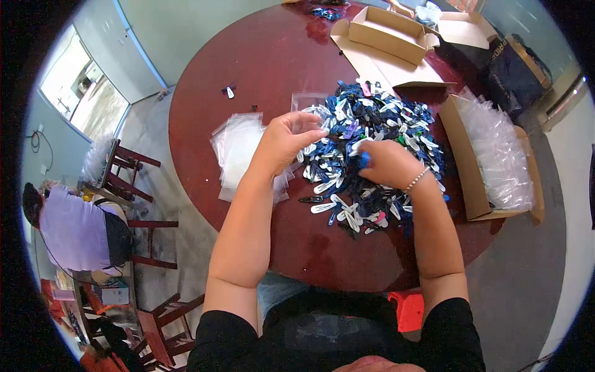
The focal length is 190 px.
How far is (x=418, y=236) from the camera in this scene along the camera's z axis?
282 mm

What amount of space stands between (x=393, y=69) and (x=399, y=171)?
0.445m

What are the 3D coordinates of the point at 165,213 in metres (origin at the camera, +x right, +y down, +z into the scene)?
(-1.153, 0.208, 1.145)

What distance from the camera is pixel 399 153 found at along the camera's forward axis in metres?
0.279

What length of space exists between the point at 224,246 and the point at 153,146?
194.3cm

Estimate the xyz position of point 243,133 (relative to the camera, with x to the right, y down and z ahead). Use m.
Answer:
(-0.156, -0.117, 0.394)

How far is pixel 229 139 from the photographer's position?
38.7 cm

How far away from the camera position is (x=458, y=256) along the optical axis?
23.9cm

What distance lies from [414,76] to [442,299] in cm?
62.1

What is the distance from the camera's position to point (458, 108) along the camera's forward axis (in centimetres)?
34.1

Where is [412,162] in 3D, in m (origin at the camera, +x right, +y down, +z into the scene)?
(0.157, -0.037, 0.273)

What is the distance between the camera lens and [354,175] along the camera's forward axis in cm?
36.8

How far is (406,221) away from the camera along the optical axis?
346mm

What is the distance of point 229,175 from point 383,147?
0.293m

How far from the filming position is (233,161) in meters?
0.368

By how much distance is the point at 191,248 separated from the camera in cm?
104.9
